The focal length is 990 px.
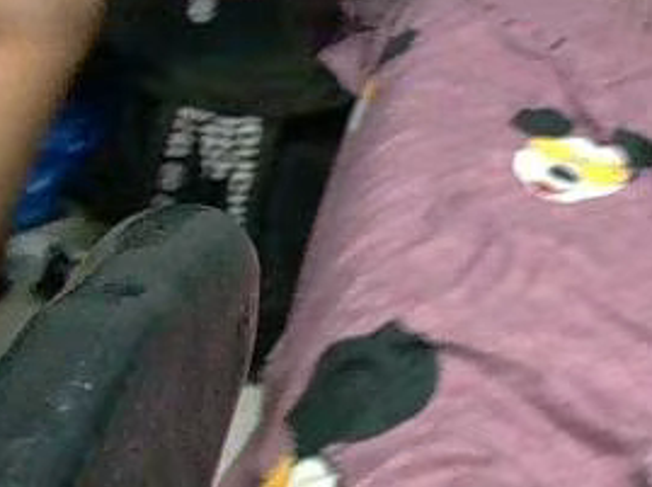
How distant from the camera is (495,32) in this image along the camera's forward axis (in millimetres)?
914

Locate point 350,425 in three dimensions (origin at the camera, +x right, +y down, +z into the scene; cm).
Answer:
(1.4, 9.3, 51.0)

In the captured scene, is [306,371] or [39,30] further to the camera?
[39,30]

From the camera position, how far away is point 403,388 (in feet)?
1.699

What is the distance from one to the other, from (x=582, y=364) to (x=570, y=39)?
47.7cm

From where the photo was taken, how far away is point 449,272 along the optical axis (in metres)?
0.600

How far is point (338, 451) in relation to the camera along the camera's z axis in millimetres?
499

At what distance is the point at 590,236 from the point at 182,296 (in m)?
0.584

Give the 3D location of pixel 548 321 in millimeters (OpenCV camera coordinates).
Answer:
(129, 45, 552)

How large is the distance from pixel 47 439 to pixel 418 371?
0.468 metres

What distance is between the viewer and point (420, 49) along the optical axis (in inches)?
35.65

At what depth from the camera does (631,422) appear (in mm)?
476

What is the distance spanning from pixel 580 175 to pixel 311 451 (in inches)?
12.65

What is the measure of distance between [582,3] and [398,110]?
0.305 metres

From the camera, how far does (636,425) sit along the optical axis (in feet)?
1.562

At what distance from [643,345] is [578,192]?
18.7cm

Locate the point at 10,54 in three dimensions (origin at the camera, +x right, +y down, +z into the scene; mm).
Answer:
(-254, -157, 856)

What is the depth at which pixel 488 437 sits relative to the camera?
47.7 cm

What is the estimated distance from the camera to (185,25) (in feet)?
3.711
